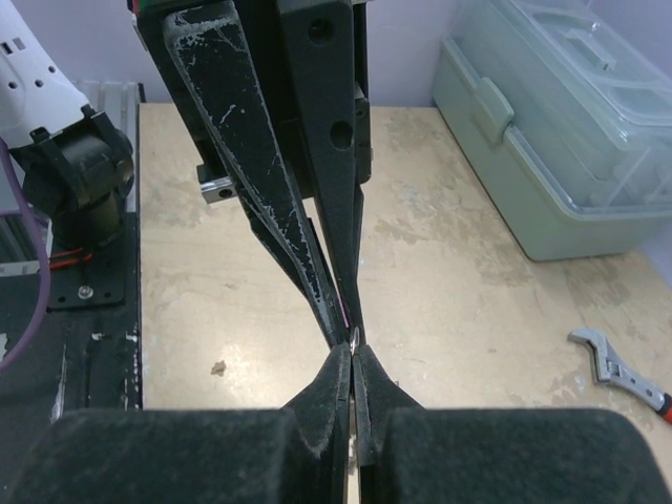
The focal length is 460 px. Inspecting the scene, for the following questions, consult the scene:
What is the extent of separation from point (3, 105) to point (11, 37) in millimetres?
52

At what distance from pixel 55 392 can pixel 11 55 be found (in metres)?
0.28

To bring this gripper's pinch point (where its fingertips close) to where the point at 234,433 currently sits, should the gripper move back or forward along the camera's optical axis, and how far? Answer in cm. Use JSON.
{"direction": "back", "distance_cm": 11.4}

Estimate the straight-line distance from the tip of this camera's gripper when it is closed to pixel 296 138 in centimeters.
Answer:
7.1

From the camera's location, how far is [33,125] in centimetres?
38.2

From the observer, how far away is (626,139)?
0.47 metres

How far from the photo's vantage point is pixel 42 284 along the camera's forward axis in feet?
1.29

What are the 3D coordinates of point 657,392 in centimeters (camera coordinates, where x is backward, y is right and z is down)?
(-50.4, 37.4, 16.3)

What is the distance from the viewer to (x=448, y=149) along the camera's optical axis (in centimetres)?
75.2

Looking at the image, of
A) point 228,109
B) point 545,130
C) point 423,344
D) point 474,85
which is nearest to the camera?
point 228,109

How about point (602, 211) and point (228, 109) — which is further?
point (602, 211)

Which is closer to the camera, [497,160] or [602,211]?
[602,211]

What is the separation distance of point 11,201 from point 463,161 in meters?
0.62

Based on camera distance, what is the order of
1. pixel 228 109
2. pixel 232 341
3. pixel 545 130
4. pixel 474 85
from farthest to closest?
pixel 474 85 > pixel 545 130 > pixel 232 341 > pixel 228 109

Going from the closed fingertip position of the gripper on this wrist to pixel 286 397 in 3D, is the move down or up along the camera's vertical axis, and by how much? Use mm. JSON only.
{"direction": "down", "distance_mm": 113}

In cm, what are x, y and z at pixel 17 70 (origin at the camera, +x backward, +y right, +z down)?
(-36.9, -25.0, -14.2)

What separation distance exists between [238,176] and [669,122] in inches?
21.23

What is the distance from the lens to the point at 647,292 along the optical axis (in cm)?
62.2

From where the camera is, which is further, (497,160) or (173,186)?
(497,160)

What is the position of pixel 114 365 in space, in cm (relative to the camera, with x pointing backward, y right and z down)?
(-43.3, -20.6, 10.7)

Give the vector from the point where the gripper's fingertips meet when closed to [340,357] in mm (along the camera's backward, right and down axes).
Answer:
(23, -4, 1)

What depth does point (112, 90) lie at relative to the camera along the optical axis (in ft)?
2.26

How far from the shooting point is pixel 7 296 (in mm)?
453

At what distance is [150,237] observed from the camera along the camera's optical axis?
53.7 centimetres

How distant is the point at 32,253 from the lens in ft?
1.60

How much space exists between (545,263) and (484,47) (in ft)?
1.10

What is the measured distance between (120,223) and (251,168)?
1.378 ft
